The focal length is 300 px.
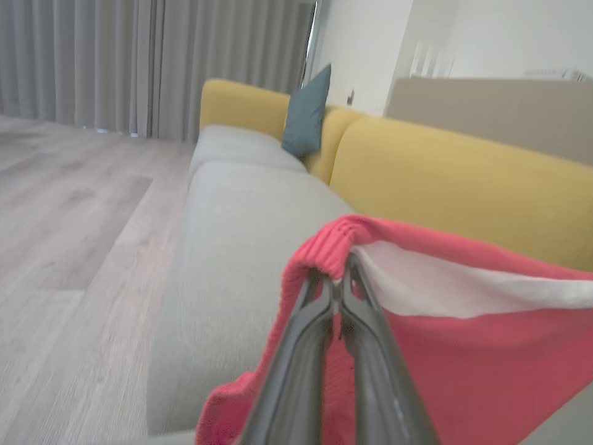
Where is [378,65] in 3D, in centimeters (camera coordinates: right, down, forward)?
(48.8, -93.2, 176.9)

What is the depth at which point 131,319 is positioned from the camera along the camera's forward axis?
88.5 centimetres

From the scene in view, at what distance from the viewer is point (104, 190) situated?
174.5cm

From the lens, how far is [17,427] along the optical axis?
0.579 metres

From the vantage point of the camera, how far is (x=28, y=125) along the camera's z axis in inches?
108.75

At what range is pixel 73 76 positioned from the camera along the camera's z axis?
2978 millimetres

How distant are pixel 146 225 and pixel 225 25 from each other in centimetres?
252.0

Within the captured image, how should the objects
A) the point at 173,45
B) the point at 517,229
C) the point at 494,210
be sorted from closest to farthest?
the point at 517,229 < the point at 494,210 < the point at 173,45

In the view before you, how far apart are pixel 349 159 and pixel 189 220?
0.757m

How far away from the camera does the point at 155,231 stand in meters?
1.400

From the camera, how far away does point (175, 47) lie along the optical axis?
305.0 centimetres

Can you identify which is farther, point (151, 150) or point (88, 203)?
point (151, 150)

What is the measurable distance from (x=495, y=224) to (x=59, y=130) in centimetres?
338.8

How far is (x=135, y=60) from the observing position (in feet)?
9.813

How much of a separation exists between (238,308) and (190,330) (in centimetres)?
7.2

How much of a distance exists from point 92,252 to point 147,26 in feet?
8.607

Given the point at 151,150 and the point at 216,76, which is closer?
the point at 151,150

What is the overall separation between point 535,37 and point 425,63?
53.1cm

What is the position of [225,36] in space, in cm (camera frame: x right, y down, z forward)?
(-68.4, -181.9, 310.1)

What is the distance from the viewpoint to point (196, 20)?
300.4cm

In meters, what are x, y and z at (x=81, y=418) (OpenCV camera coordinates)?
(-0.426, 0.390, 0.612)

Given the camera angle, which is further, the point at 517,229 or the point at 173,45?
the point at 173,45

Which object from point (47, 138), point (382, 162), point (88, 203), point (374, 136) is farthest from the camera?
point (47, 138)
